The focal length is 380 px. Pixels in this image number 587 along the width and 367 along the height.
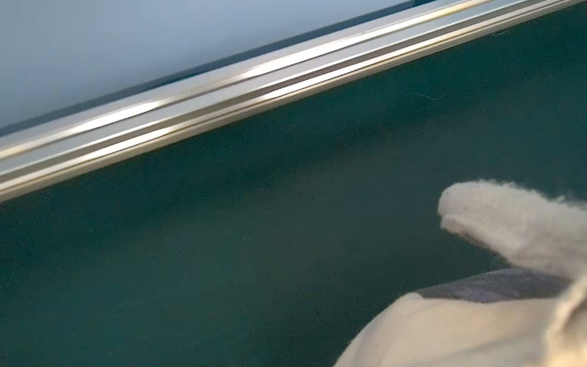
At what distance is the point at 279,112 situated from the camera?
40.2cm

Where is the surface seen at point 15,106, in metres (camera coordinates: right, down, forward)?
(-0.220, -0.057, 0.357)

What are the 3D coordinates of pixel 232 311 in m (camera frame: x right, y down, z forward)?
(-0.049, 0.103, 0.333)

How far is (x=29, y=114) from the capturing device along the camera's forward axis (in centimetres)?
36.7

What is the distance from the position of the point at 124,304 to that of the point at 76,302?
0.038 metres

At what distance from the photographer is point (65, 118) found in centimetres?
35.7

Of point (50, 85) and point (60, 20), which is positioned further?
point (50, 85)

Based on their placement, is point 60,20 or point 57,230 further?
point 57,230

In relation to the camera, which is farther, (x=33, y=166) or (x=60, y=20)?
(x=33, y=166)

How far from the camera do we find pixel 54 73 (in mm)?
342

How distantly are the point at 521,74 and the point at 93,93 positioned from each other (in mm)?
427

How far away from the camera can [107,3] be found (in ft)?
1.009

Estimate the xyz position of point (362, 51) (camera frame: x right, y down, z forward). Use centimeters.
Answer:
(6.8, -11.6, 36.4)

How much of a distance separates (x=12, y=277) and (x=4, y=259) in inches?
0.69

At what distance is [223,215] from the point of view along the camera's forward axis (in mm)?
366

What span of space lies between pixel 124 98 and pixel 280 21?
0.506ft

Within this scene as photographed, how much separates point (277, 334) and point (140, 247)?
14.2 centimetres

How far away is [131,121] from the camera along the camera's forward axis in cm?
35.4

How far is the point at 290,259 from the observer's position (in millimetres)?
345

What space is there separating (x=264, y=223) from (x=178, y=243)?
7.7 centimetres

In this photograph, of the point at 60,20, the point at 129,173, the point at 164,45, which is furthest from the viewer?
the point at 129,173

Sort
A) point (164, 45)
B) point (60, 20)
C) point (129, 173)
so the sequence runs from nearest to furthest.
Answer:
1. point (60, 20)
2. point (164, 45)
3. point (129, 173)

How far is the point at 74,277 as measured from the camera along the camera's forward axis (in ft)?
1.163
